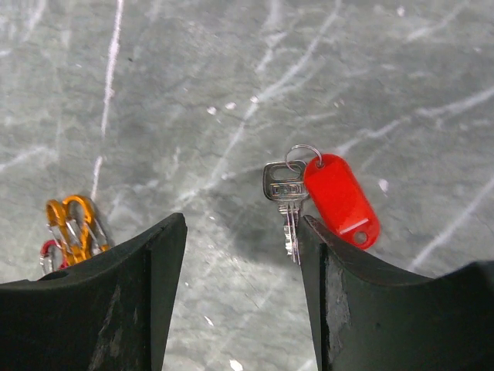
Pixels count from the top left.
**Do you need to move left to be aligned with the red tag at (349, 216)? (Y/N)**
N

